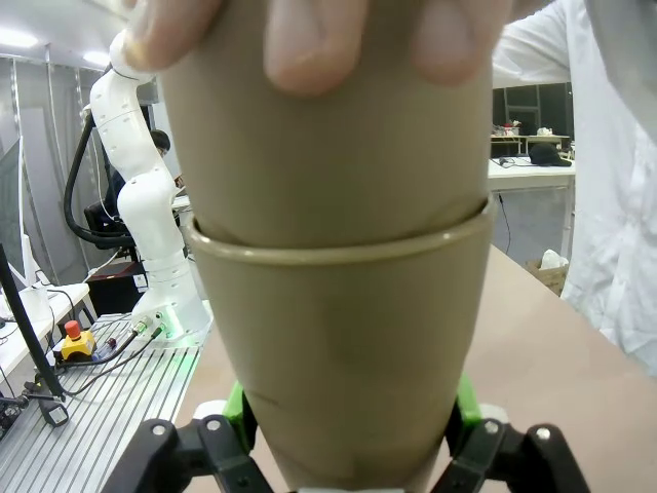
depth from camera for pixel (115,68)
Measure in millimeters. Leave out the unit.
613
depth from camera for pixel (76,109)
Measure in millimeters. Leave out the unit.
3761
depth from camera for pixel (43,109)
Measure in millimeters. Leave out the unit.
3040
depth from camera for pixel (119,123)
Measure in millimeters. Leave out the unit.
647
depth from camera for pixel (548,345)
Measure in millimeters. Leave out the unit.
443
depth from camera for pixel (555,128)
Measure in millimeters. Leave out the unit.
5806
